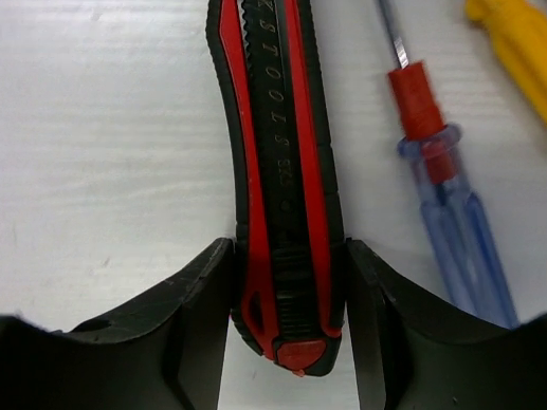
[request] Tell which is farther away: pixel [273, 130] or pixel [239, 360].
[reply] Pixel [239, 360]
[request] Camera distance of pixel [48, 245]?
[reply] 16.1 cm
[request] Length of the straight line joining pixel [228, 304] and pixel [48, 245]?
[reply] 7.7 cm
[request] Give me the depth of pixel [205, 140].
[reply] 14.8 cm
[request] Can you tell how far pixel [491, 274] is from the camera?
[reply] 14.0 cm
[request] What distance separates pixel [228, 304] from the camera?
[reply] 13.6 cm
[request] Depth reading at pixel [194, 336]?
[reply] 9.2 cm
